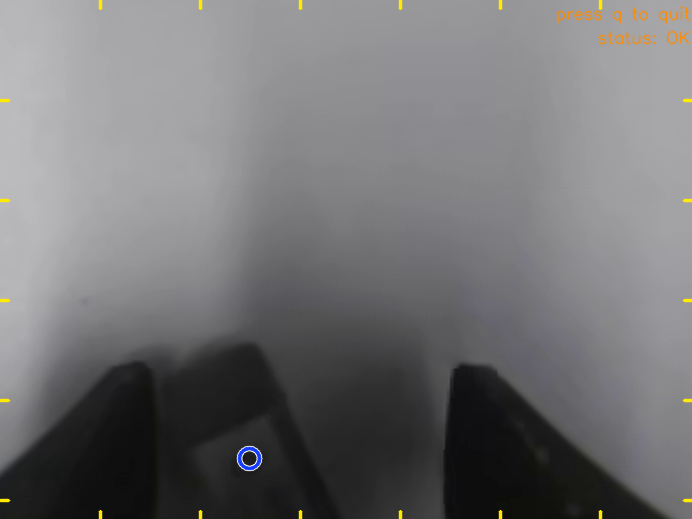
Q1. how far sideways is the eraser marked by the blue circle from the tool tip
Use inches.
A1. 0.3 left

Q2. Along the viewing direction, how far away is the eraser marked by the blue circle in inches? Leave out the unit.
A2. 4.7

